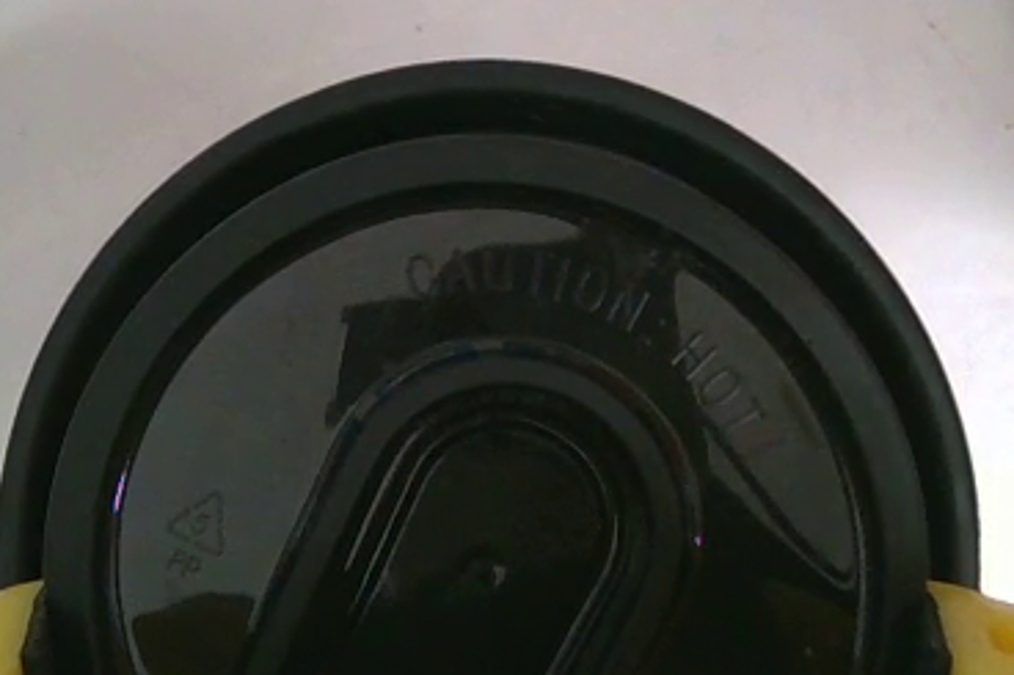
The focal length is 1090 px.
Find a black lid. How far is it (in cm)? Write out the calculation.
Location: (489, 500)
Edge pixels: (3, 490), (968, 484)
Apparent size = √((968 - 3)² + (490 - 484)²) = 965 px
Real size ≈ 8.3 cm
Distance = focal length × real size / apparent size = 1090 × 8.3 / 965 = 9.4 cm
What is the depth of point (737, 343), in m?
0.091
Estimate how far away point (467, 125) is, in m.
0.095
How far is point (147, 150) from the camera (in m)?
0.213
